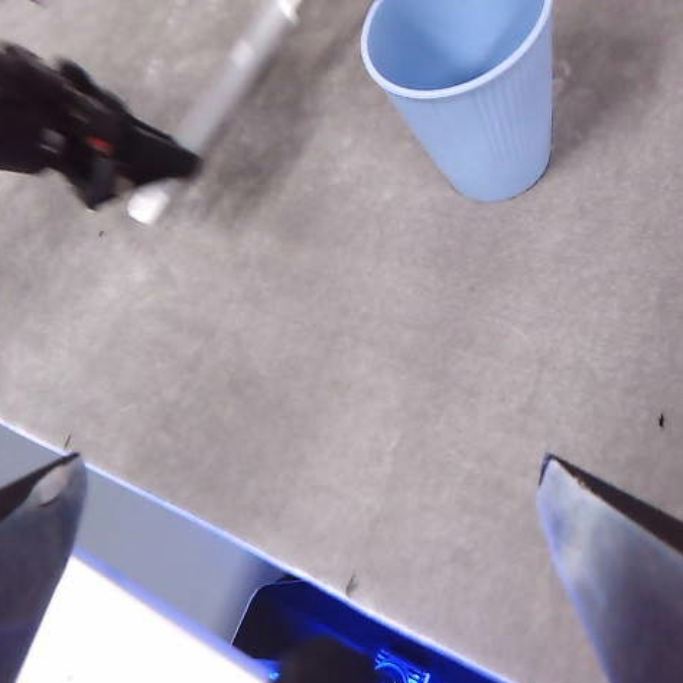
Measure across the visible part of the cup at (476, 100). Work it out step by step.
Actual size: about 7.6 cm
Endpoints: (390, 100), (550, 100)
Apparent size = 550 - 390 = 160 px
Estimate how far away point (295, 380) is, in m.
0.375
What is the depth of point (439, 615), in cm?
30.0
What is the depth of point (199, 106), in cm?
49.3
